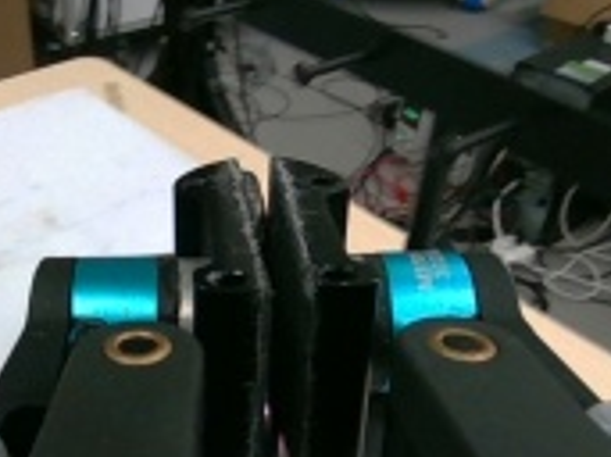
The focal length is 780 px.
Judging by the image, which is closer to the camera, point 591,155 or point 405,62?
point 591,155

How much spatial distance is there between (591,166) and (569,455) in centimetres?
21.8

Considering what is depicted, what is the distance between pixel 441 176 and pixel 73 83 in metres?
0.500

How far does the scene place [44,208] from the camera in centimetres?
52.1

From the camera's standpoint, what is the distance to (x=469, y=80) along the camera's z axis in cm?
28.6

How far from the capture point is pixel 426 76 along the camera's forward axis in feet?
0.976

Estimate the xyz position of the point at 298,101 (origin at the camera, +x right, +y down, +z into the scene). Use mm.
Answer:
(-29, -361, 2269)

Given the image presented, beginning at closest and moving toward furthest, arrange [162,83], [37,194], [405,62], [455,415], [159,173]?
[455,415] → [405,62] → [37,194] → [159,173] → [162,83]

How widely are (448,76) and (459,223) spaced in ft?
4.645

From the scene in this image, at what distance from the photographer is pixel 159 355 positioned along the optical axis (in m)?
0.072

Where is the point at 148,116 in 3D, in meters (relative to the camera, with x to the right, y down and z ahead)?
(-0.138, -0.098, 0.669)

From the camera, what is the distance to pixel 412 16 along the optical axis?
108.91 inches

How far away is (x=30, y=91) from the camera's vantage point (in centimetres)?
70.4

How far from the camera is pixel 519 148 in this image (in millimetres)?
280

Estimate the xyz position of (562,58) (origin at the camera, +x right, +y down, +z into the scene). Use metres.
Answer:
(0.489, -0.327, 1.611)

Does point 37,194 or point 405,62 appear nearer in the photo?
point 405,62

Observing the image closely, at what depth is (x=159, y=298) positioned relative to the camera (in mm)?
90

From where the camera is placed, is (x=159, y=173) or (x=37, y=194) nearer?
(x=37, y=194)

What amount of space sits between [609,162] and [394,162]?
1.649 m

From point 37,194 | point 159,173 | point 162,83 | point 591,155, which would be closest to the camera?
point 591,155

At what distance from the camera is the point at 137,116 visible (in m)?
0.669

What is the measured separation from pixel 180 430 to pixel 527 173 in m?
1.665

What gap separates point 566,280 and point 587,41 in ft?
1.608
